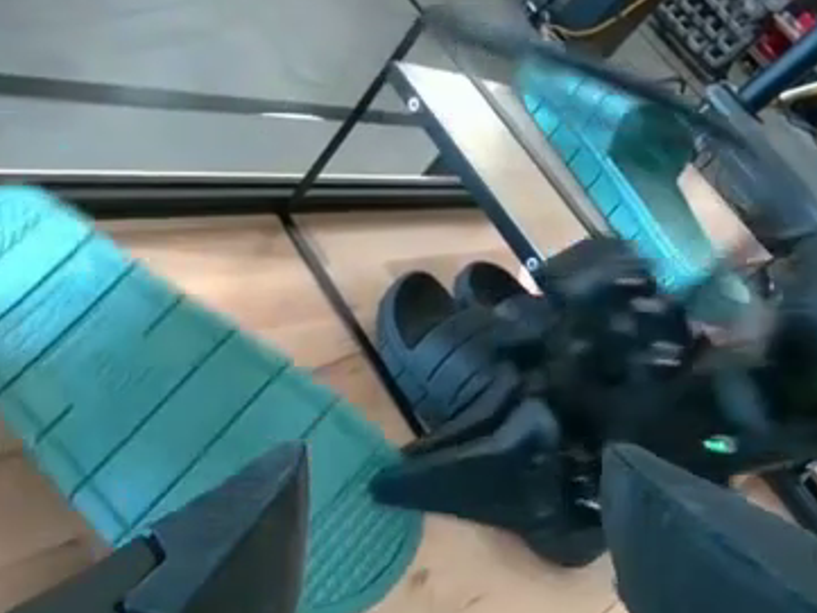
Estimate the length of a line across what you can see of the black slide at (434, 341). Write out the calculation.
Real size ≈ 7.6 cm
Edge pixels: (391, 369), (482, 311)
Apparent size = √((482 - 391)² + (369 - 311)²) = 108 px
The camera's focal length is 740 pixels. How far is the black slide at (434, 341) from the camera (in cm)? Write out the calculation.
Depth = focal length · real size / apparent size = 740 · 7.6 / 108 = 52.1 cm
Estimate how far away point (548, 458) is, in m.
0.289
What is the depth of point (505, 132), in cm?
47.9
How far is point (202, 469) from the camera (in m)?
0.302
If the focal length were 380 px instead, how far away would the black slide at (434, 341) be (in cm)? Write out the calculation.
Depth = focal length · real size / apparent size = 380 · 7.6 / 108 = 26.7 cm
